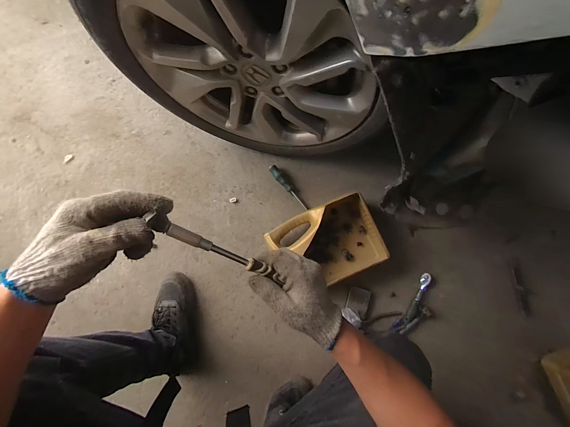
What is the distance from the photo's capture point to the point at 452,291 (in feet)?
2.297

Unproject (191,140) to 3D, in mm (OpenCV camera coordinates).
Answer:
(-300, -237, 797)

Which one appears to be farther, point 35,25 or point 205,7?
point 35,25

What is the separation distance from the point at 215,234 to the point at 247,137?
1.009 feet

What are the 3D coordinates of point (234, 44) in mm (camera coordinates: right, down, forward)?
(-89, -296, 433)

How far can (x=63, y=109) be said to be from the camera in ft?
2.747

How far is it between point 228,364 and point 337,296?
0.355 m

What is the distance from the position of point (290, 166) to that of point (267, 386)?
632 mm

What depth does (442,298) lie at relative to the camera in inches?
27.78

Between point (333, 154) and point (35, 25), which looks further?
point (35, 25)

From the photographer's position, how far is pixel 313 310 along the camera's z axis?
31.0cm

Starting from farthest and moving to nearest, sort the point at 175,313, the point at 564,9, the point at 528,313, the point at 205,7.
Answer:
the point at 528,313, the point at 175,313, the point at 205,7, the point at 564,9

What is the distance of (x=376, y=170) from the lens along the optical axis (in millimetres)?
742

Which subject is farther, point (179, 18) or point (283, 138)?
point (283, 138)

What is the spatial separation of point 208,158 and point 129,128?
0.287 m

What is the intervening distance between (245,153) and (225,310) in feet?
1.584

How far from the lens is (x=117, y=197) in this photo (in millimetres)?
249

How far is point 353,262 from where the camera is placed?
2.336ft

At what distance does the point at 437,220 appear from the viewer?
24.56 inches

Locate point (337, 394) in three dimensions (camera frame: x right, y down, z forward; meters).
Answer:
(0.090, 0.310, 0.421)

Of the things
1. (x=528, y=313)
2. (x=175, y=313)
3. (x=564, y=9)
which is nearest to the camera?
(x=564, y=9)

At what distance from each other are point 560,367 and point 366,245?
54.6 cm

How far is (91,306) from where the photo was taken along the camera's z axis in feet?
2.368
